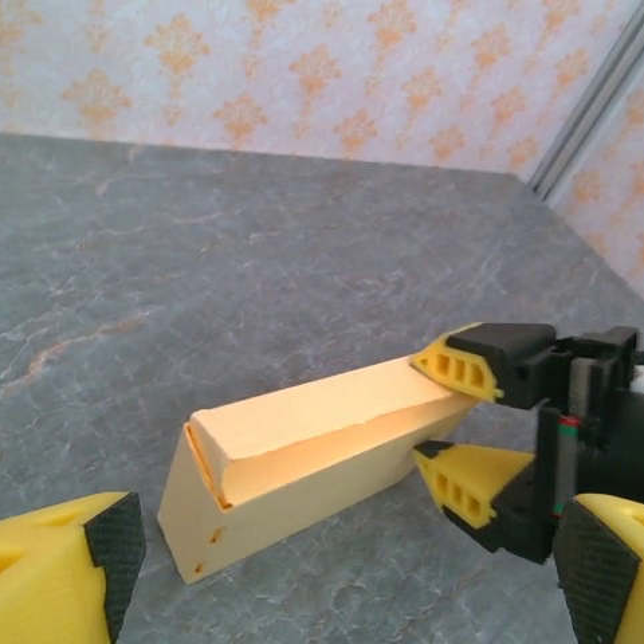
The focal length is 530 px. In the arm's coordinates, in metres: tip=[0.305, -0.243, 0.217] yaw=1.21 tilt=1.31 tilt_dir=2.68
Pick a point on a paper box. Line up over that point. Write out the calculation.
Paper box: pixel (289, 463)
Where the gripper would land: below the image
Offset right in the image ≈ 0.008 m
Offset up in the image ≈ 0.077 m
Image right, in the arm's axes = (cos(yaw), sin(yaw)) = (cos(1.21), sin(1.21)) = (0.353, 0.936)
Image up, in the arm's axes = (-sin(yaw), cos(yaw)) = (-0.936, 0.353)
Move = offset right × image right + offset up × image up = 0.008 × (0.353, 0.936) + 0.077 × (-0.936, 0.353) = (-0.069, 0.035) m
New position = tip + move = (0.305, -0.243) + (-0.069, 0.035) = (0.236, -0.208) m
Length of the move = √((-0.069)² + 0.035²) = 0.077 m
Already lined up (within 0.02 m)? 0.077 ≥ 0.02, so no
